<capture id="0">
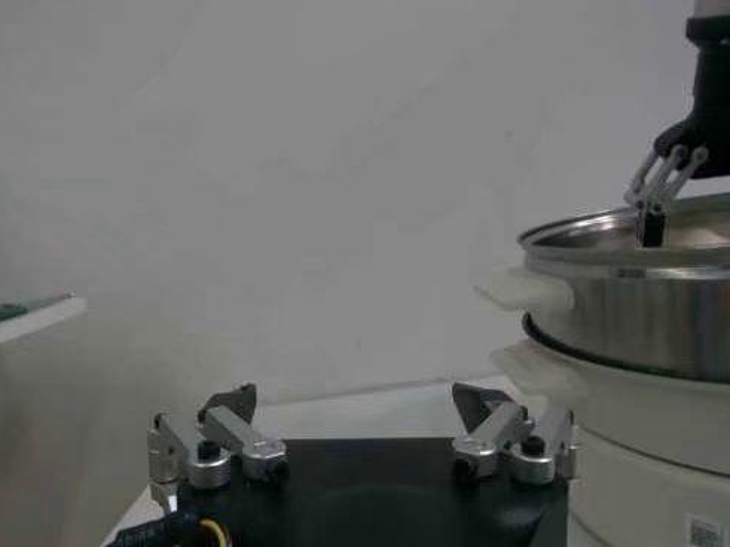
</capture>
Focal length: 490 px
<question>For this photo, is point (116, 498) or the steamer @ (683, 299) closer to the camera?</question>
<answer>steamer @ (683, 299)</answer>
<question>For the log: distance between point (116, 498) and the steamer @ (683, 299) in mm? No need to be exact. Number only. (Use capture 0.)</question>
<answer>864</answer>
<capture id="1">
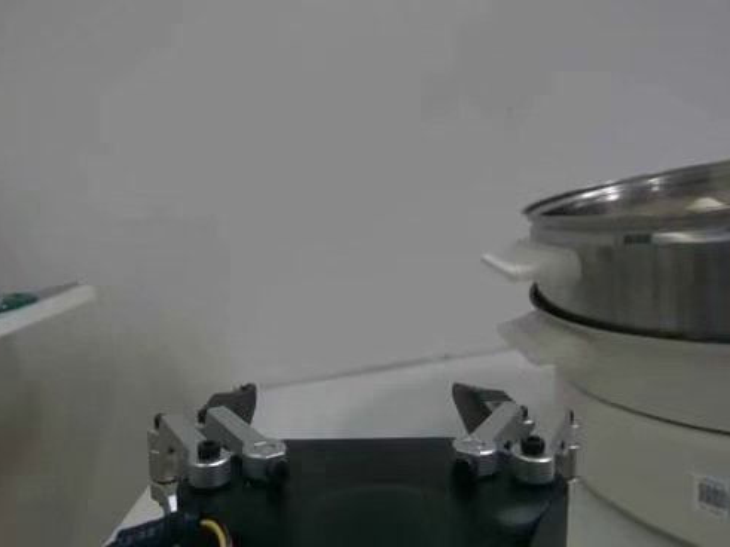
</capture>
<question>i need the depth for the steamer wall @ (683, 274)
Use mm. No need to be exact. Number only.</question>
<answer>278</answer>
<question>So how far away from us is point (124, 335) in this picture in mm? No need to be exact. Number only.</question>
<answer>756</answer>
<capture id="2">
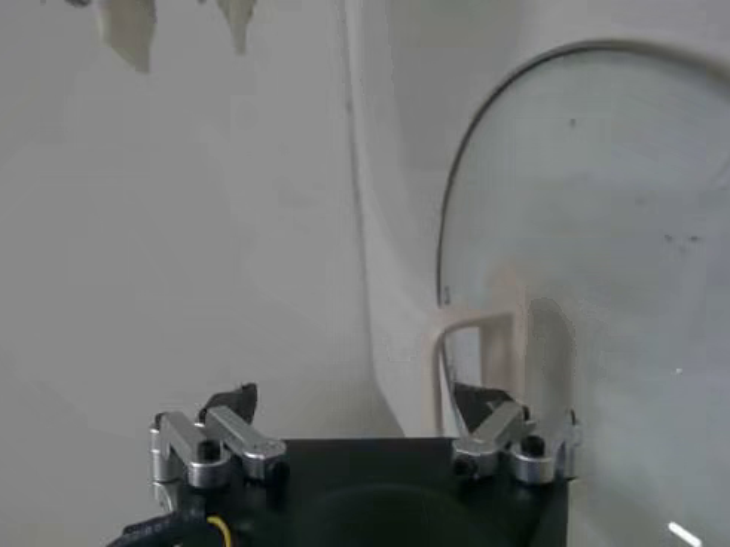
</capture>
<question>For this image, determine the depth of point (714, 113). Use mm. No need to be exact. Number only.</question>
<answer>158</answer>
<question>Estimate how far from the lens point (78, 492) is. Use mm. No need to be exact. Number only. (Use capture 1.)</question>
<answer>816</answer>
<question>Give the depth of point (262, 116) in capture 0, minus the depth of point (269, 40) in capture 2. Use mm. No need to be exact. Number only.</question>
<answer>125</answer>
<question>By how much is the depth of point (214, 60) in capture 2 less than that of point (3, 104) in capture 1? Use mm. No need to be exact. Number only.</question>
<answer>155</answer>
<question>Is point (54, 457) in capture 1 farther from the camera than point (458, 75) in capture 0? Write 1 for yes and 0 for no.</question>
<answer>1</answer>
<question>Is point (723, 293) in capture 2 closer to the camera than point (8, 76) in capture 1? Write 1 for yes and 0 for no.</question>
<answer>1</answer>
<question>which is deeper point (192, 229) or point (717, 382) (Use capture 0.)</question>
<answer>point (192, 229)</answer>
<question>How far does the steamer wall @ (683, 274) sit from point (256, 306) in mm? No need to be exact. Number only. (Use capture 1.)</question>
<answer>568</answer>
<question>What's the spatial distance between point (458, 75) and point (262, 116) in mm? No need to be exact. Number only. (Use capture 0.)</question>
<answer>270</answer>
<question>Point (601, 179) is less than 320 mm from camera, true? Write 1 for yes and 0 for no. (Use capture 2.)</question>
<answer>1</answer>
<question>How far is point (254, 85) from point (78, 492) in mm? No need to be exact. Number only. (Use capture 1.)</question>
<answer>751</answer>
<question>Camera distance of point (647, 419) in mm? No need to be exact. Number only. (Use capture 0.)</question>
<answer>302</answer>
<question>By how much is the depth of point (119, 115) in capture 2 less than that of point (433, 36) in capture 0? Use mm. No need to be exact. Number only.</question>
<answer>117</answer>
